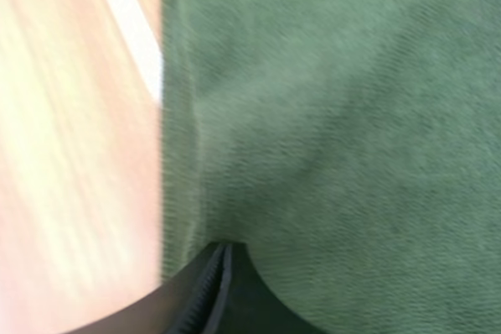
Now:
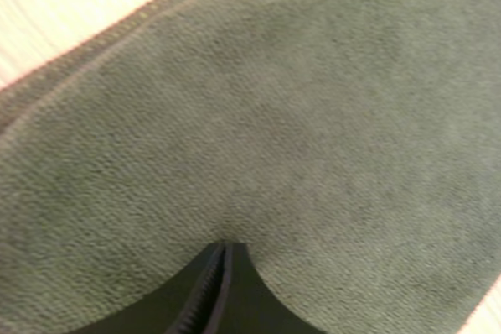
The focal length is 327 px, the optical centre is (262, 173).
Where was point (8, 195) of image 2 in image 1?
out of view
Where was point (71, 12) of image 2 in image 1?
out of view
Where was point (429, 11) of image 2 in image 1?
out of view
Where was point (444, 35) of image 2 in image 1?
out of view
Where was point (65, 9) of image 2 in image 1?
out of view
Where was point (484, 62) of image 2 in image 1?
out of view
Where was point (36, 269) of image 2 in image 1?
out of view
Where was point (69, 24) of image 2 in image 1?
out of view
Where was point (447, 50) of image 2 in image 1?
out of view
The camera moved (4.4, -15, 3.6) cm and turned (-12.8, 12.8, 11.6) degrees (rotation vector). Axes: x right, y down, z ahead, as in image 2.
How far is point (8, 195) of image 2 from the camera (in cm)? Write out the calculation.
Same point in image 1: out of view, so can't triangulate
Estimated depth: about 9.9 cm
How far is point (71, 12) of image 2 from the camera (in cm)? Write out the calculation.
Same point in image 1: out of view, so can't triangulate
Estimated depth: about 12.2 cm
